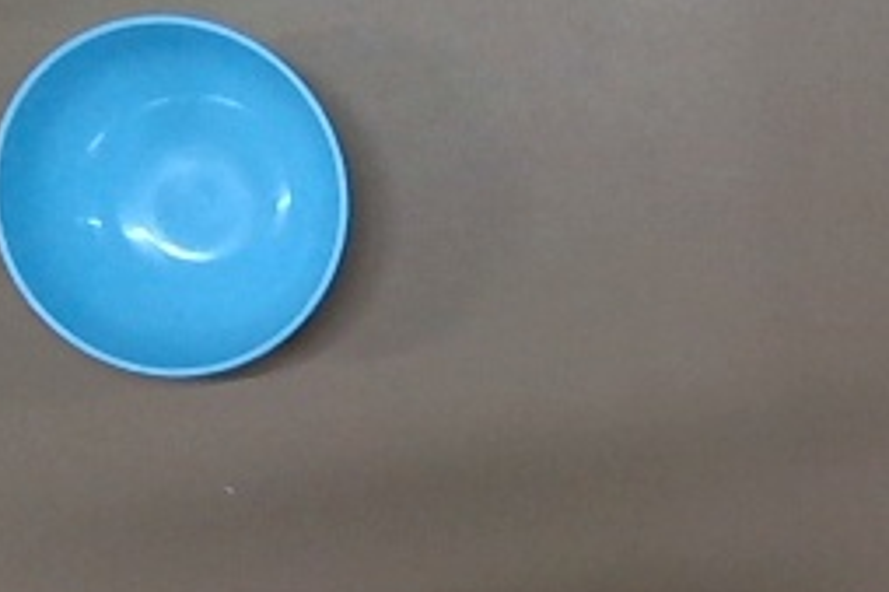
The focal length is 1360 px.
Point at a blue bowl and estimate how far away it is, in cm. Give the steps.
Location: (169, 204)
Edge pixels: (169, 19), (169, 376)
Apparent span = 376 - 19 = 357 px
Real span ≈ 13.7 cm
Depth = focal length × real span / apparent span = 1360 × 13.7 / 357 = 52.2 cm
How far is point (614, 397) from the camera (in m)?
0.584
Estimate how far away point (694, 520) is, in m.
0.595
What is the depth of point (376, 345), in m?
0.577
